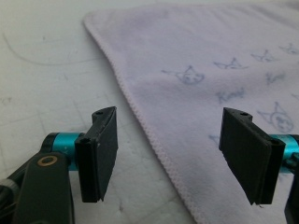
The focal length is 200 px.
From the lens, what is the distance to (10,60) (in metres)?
0.124

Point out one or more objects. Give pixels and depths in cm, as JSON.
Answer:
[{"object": "towel", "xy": [233, 56], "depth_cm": 19.4}]

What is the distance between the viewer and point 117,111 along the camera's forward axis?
12.4 cm

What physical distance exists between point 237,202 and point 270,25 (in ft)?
0.800

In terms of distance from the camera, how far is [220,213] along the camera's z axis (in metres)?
0.105

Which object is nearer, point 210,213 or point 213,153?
point 210,213

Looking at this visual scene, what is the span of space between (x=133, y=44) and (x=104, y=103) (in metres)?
0.064

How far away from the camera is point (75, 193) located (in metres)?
0.083

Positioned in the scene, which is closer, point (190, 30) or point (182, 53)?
point (182, 53)

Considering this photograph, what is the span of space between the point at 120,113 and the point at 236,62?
0.128 meters

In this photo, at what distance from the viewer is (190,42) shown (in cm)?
18.7

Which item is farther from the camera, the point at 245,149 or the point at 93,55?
the point at 93,55

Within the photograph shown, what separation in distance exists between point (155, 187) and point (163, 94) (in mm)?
64

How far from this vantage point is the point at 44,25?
0.149 m

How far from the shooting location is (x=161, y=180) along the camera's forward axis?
107mm

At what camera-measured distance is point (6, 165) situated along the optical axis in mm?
92

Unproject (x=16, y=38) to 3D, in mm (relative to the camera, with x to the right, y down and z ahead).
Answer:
(-89, -49, 135)

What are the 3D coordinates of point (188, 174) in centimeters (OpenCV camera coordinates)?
(2.2, 3.5, 11.3)
